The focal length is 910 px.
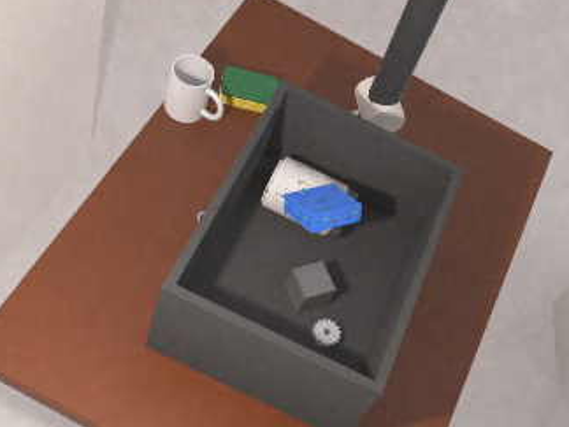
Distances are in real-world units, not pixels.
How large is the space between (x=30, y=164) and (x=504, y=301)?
1.25 meters

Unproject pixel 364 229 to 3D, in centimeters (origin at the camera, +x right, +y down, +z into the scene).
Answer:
(12.7, 2.5, 144.3)

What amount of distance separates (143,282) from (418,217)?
445mm

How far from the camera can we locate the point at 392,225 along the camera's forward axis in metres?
1.46

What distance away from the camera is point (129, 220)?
1.35 meters

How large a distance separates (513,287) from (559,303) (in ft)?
0.42

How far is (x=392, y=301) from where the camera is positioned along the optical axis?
130.9 centimetres

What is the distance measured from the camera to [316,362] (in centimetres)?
110.7

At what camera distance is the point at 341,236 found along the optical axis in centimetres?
142.5

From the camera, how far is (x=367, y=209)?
1.47 metres

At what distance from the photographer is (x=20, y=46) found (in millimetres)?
1631

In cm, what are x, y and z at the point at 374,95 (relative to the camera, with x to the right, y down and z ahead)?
(14.2, -18.4, 142.5)

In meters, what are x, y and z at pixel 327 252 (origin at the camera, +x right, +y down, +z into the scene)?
(0.067, 0.060, 1.402)

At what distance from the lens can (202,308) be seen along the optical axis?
3.643 ft

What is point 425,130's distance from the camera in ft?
5.23
